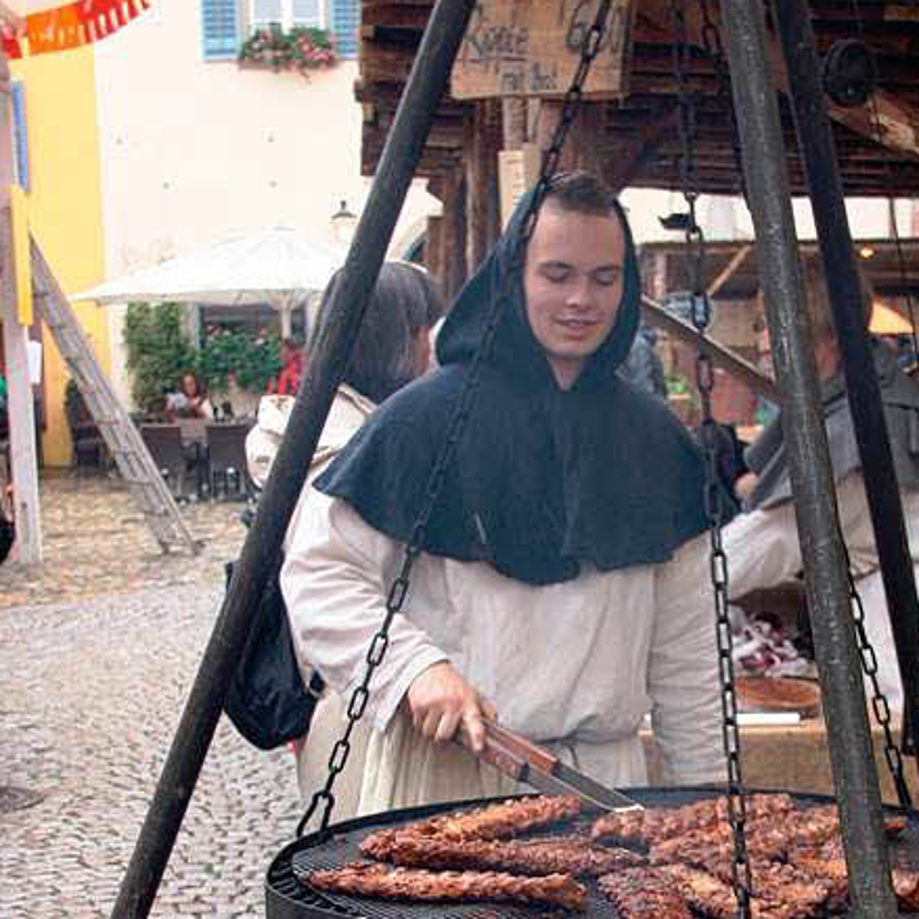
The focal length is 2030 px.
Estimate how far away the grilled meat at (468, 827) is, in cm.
342.8
